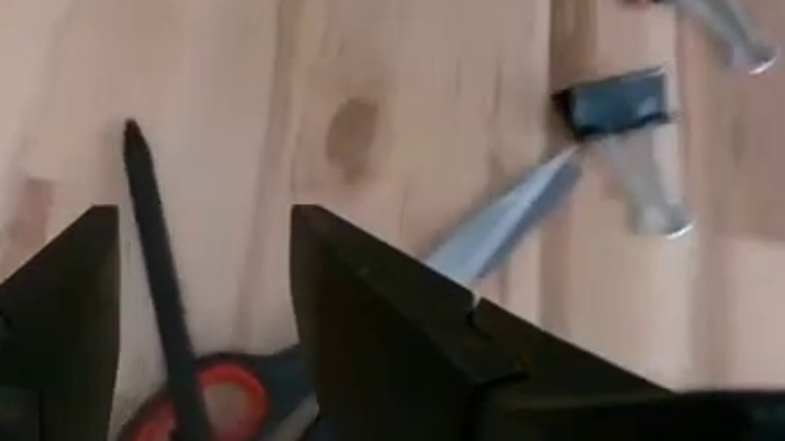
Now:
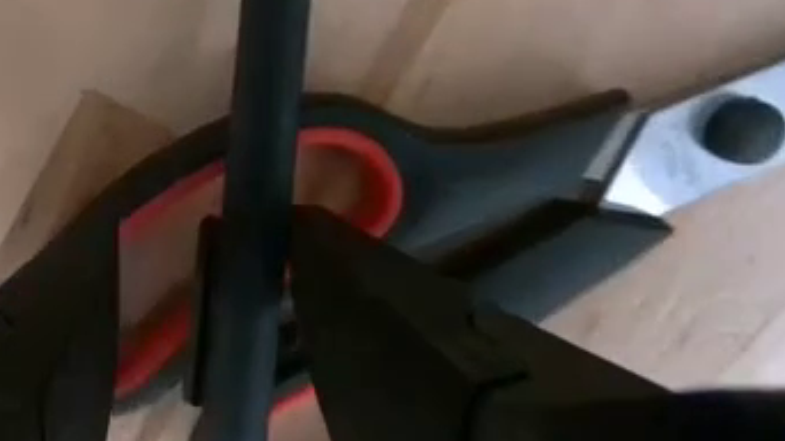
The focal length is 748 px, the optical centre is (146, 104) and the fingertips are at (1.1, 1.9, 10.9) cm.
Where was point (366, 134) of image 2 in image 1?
[238, 365]
